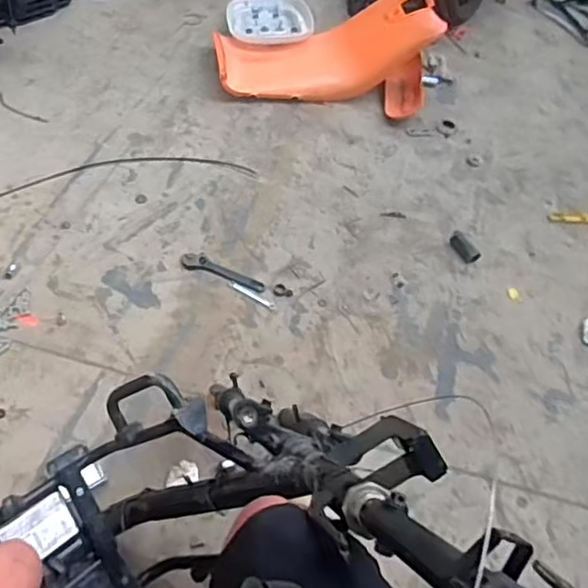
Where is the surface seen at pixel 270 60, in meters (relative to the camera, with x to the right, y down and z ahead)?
(-0.069, -0.677, 1.735)

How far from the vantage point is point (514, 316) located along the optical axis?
1.436 meters

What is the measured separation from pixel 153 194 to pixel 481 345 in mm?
815

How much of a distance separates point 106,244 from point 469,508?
0.888 m

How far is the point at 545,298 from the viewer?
1488 mm

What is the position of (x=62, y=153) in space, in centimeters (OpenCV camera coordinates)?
(-59.4, -36.0, 148.4)

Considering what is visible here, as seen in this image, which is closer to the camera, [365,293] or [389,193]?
[365,293]

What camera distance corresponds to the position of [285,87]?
173.5 cm

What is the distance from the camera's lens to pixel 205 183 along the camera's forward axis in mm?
1514

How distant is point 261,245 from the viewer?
1434 millimetres

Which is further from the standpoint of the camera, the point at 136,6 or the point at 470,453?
the point at 136,6

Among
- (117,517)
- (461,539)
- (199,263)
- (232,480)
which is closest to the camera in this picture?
(232,480)

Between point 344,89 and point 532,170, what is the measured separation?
0.551 meters

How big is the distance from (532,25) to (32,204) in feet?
5.771

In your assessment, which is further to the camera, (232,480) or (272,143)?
(272,143)

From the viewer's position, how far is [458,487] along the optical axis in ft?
3.897

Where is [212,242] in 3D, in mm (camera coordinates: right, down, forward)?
(-191, -120, 1410)

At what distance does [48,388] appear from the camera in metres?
1.129

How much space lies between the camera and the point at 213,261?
138.1 centimetres

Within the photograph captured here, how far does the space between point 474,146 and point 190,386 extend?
1.074m

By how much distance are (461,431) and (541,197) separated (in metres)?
0.743

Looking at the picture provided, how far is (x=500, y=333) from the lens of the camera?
1395 mm

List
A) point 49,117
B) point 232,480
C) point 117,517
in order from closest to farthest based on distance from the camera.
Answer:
1. point 232,480
2. point 117,517
3. point 49,117
